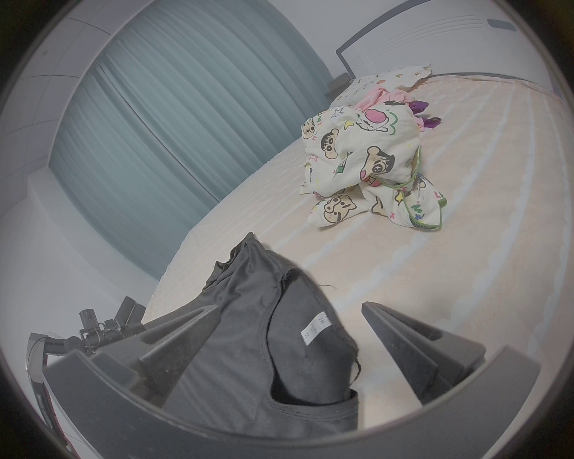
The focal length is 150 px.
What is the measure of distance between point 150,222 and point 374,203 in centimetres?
214.0

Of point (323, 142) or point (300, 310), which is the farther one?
point (323, 142)

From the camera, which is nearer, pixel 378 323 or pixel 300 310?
pixel 378 323

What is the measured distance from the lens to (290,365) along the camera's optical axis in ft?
0.390

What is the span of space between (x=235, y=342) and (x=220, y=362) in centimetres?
3.8

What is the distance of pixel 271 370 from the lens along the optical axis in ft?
0.406

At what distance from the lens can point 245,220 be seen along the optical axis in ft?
1.588

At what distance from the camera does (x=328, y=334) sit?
123 mm

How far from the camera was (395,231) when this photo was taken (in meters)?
0.157

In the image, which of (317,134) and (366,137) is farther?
(317,134)

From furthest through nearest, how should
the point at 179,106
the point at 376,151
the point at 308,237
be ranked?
the point at 179,106
the point at 308,237
the point at 376,151

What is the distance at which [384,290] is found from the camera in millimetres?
125

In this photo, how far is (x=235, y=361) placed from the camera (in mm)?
151

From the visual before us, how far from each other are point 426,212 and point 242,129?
153.4 centimetres

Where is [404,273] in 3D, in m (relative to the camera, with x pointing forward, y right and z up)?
(0.123, 0.112, -0.041)

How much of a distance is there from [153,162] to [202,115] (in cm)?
68.1

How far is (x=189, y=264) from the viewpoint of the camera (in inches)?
22.37

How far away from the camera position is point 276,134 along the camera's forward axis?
1.326m

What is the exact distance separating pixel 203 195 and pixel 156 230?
0.800m

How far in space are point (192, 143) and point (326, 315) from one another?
5.436ft

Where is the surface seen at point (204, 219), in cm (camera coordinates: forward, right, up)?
(113.2, -64.6, 7.9)

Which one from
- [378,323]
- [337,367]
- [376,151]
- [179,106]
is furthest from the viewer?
[179,106]

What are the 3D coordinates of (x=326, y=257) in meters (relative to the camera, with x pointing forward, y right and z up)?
(0.196, 0.052, -0.035)
